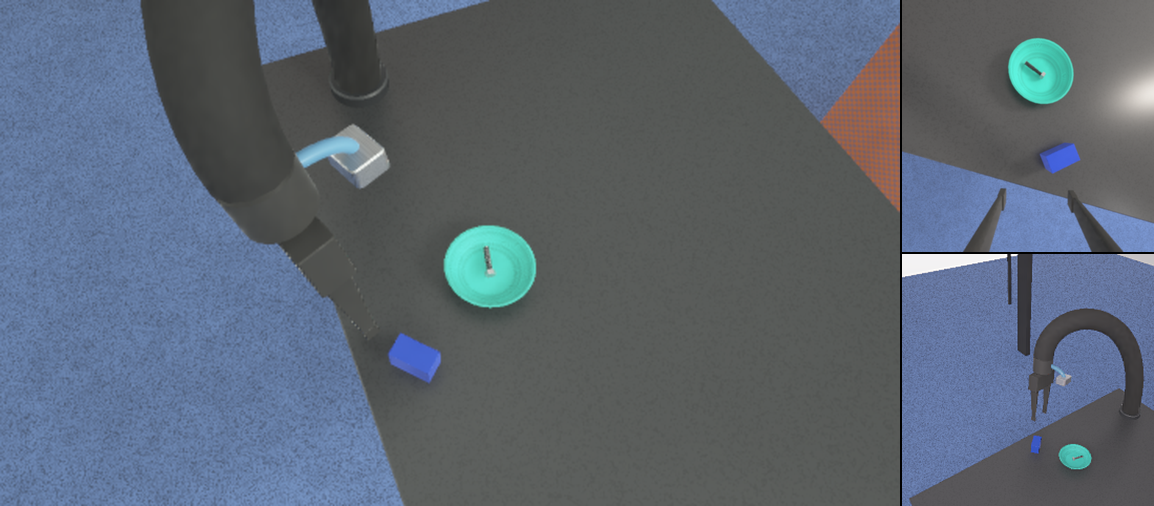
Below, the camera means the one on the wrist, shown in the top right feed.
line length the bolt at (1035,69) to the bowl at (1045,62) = 1.2 inches
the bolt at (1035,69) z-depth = 10.2 inches
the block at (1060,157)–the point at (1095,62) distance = 8.3 inches
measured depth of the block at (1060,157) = 9.2 inches
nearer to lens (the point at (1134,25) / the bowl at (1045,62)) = The bowl at (1045,62)
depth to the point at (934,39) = 9.6 inches
